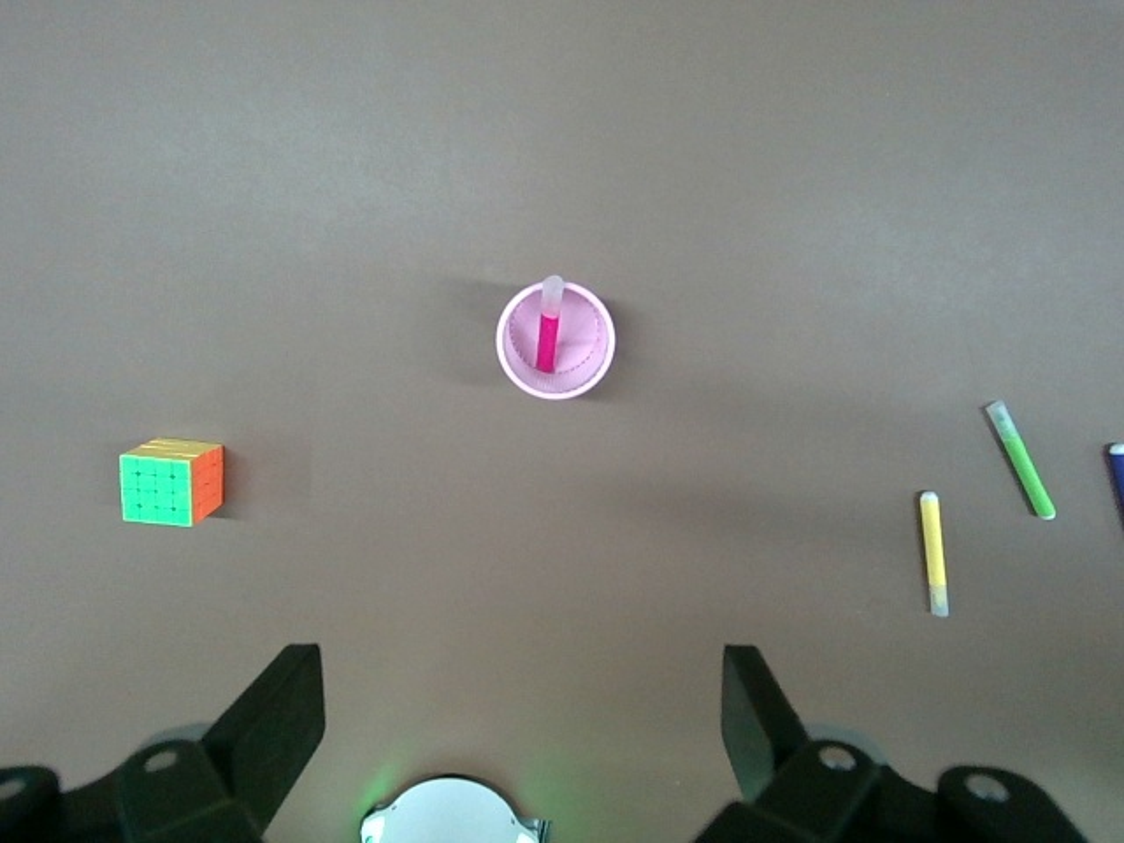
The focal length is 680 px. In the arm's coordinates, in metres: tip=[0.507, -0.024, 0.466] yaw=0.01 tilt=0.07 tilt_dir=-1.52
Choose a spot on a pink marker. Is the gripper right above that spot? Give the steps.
Pink marker: pixel (552, 288)
Spot straight below the gripper: (554, 414)
Error right in the image ≈ 0.003 m
Error up in the image ≈ 0.108 m
Image right, in the arm's axes = (cos(yaw), sin(yaw)) = (cos(0.01), sin(0.01)) = (1.000, 0.010)
Image up, in the arm's axes = (-sin(yaw), cos(yaw)) = (-0.010, 1.000)
Move = error right × image right + error up × image up = 0.003 × (1.000, 0.010) + 0.108 × (-0.010, 1.000) = (0.002, 0.108) m
Goal = tip + move = (0.507, -0.024) + (0.002, 0.108) = (0.509, 0.084) m
Distance to move = √(0.002² + 0.108²) = 0.108 m
Lined up (within 0.02 m)? 0.108 ≥ 0.02, so no
